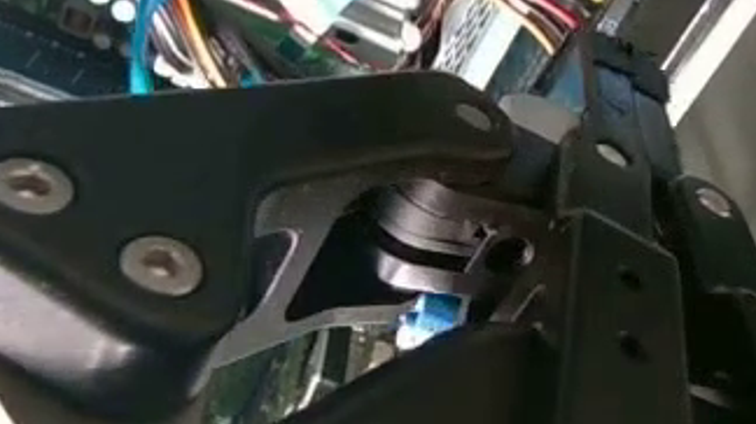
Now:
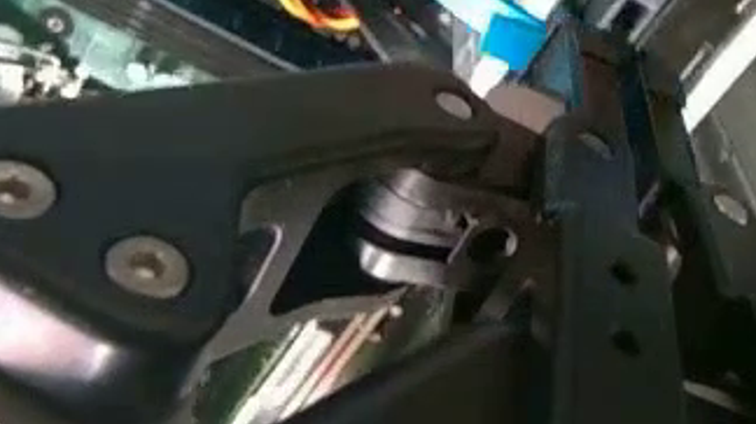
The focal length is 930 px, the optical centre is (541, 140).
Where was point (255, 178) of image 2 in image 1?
on the gripper
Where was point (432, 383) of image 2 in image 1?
on the gripper
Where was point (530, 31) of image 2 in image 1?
hidden
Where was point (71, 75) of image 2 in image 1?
hidden
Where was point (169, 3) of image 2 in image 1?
hidden
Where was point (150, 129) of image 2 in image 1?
on the gripper
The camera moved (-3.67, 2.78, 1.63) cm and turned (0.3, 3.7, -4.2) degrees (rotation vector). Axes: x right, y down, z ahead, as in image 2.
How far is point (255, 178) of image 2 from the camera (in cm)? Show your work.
Same point in image 1: it moves with the camera, so can't triangulate
Estimated depth ≈ 8.5 cm
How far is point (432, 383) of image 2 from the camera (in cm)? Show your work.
Same point in image 1: it moves with the camera, so can't triangulate
Estimated depth ≈ 7.7 cm
